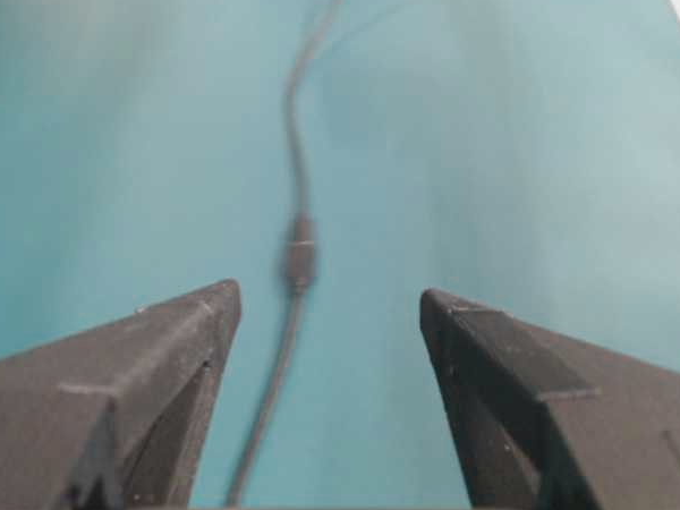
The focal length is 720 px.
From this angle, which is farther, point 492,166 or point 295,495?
point 492,166

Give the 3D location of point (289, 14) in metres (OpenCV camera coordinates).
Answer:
(-0.038, -0.184, 0.548)

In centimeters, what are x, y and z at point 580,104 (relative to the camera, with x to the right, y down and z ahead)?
(17.2, -10.7, 51.9)

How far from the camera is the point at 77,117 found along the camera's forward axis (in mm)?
466

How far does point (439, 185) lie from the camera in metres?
0.463

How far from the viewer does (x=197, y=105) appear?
48.4cm

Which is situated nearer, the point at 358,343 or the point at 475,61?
the point at 358,343

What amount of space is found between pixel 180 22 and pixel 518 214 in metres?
0.284

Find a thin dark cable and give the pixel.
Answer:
[266, 411]

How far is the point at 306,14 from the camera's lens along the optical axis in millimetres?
550

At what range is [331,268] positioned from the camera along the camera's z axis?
41.8cm

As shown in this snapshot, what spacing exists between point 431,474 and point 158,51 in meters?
0.345

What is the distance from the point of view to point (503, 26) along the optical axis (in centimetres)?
56.3

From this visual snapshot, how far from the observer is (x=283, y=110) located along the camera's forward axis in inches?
19.21

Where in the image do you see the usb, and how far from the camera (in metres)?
(299, 257), 0.417 metres

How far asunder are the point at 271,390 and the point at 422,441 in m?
0.080

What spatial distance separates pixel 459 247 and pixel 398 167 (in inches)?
2.79

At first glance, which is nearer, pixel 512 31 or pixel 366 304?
pixel 366 304

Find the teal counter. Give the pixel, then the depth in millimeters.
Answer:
[513,156], 483 millimeters

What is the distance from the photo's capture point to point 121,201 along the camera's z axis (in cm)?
43.1
